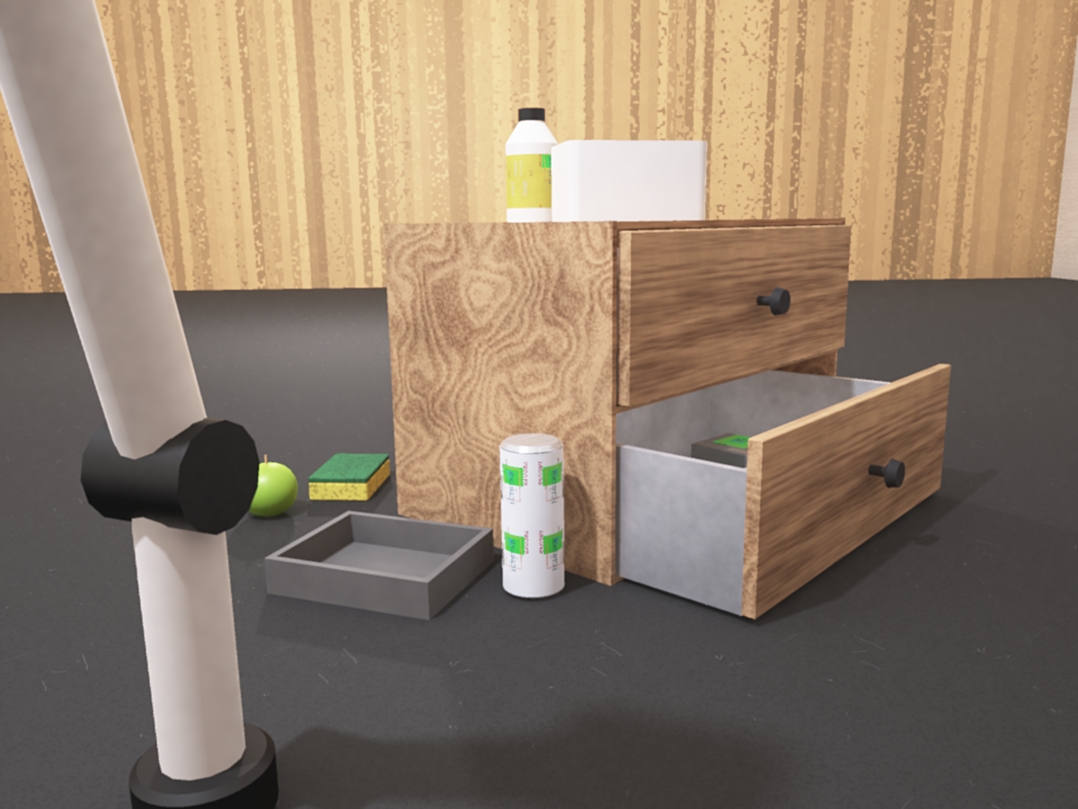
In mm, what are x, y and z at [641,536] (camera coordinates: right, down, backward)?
(88, 112, -734)

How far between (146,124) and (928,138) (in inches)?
150.01

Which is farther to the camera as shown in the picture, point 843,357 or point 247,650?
point 843,357

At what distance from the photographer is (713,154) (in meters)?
4.226

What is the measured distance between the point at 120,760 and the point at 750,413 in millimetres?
829

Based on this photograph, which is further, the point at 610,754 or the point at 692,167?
the point at 692,167

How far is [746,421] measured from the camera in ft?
3.702

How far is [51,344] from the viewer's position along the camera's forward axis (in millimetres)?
2354

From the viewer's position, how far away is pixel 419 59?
4.099 m

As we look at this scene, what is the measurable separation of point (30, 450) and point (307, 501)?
0.524m

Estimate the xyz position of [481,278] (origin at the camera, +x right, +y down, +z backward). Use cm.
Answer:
(-5.3, -11.7, -79.7)

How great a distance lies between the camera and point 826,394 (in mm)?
1048

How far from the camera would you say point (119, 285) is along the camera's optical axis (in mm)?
372

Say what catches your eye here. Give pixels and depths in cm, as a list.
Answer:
- bottle [529,168]: 93.0 cm
- bin [629,181]: 82.0 cm

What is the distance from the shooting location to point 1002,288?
3.782 metres

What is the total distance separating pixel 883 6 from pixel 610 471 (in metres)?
4.212

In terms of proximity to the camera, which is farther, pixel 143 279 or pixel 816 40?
pixel 816 40

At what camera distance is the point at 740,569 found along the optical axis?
673 millimetres
